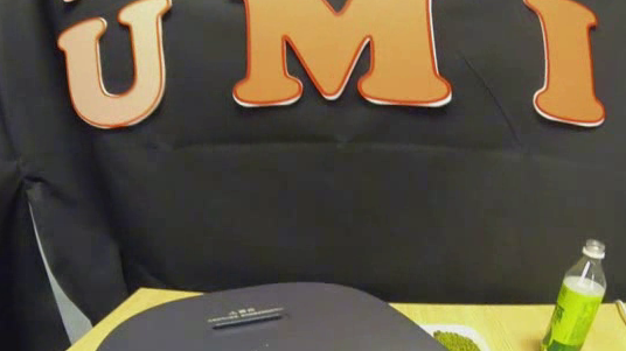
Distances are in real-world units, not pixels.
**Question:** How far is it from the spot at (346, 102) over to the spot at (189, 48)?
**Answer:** 31.1 cm.

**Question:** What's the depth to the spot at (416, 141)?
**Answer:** 62.2 cm.

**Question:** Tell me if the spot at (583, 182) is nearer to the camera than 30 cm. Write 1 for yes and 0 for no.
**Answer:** 0

